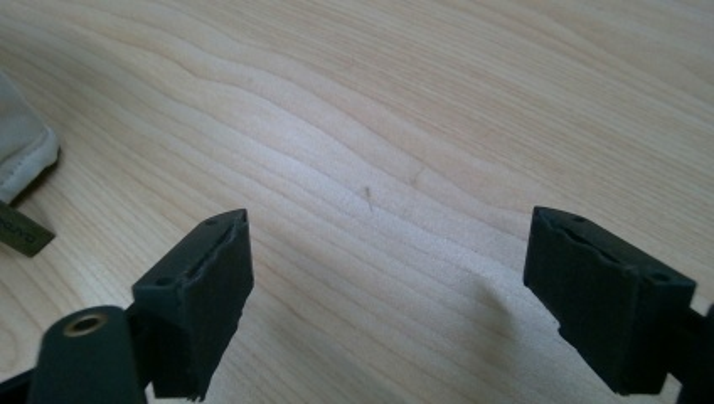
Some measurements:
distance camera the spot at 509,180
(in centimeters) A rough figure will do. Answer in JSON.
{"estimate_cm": 13}
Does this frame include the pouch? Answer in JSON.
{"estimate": true}
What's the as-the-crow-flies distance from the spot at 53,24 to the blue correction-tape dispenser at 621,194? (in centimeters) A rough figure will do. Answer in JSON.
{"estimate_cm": null}
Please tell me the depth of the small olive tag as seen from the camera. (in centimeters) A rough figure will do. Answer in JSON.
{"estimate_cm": 12}
